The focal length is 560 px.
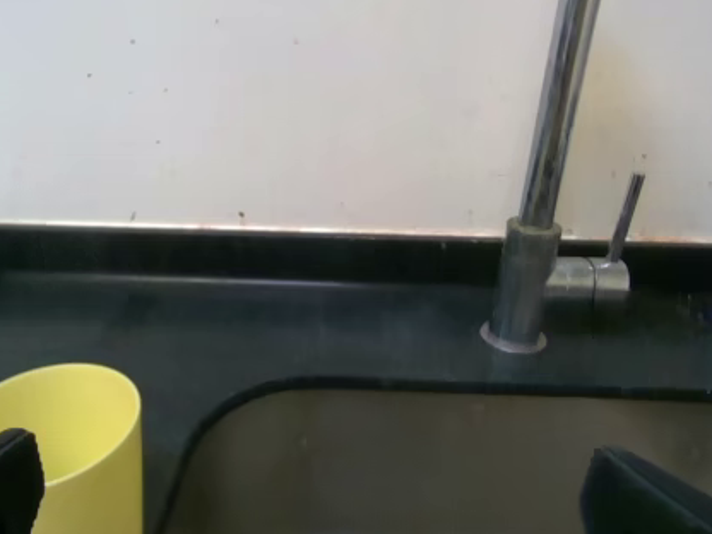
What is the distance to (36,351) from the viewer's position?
395 mm

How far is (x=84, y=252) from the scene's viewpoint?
0.489 metres

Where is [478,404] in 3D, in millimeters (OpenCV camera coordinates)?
(83, 94, 387)

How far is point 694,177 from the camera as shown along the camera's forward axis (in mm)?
490

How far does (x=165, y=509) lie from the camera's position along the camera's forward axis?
27.9cm

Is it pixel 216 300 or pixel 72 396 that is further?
pixel 216 300

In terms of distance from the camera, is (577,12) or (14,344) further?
(14,344)

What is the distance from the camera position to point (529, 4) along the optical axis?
42.6 centimetres

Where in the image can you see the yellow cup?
(45,459)

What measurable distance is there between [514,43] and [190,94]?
0.256 m

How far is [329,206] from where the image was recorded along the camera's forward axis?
48.8cm

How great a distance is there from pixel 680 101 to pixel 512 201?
14.8 cm

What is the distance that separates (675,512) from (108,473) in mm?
195

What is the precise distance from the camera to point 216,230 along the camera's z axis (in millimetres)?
488

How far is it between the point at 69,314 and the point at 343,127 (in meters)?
0.271

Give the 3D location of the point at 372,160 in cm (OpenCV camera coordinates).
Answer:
(1.3, -8.9, 47.2)

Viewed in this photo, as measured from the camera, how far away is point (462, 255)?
493 mm

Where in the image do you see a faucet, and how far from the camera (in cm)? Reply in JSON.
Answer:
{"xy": [551, 166], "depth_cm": 37.4}

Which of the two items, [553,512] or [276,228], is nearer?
[553,512]
